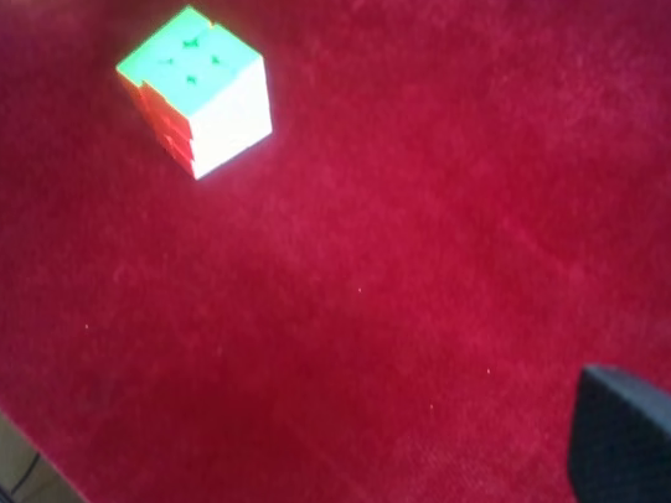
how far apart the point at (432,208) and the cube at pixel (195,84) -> 14.4 cm.
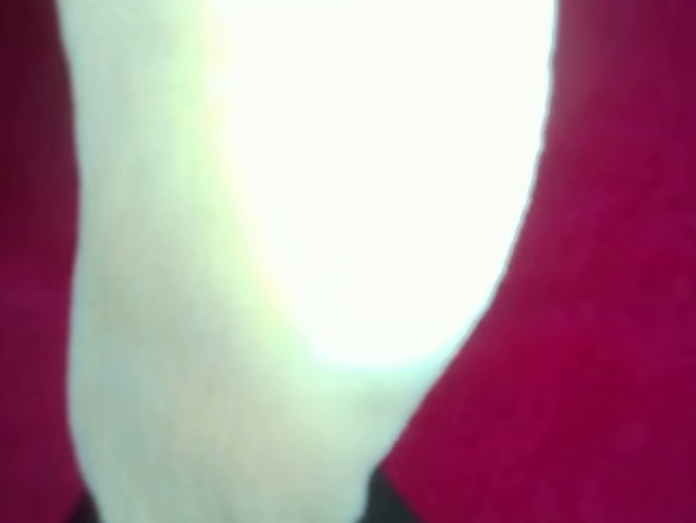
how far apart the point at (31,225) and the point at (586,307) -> 16.1 cm.
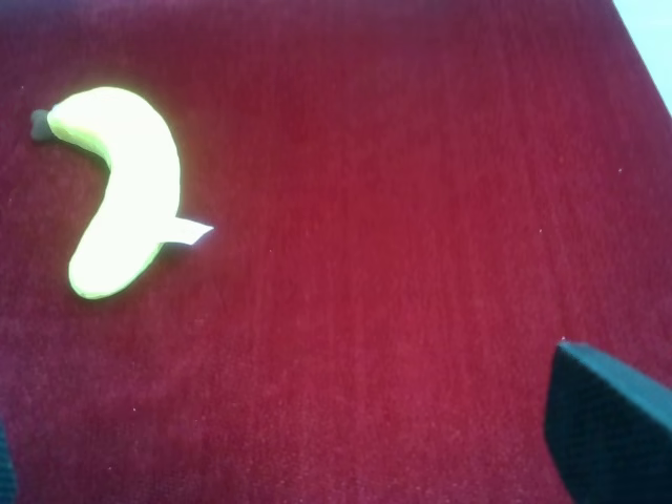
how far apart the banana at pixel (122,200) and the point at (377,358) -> 19.0 cm.
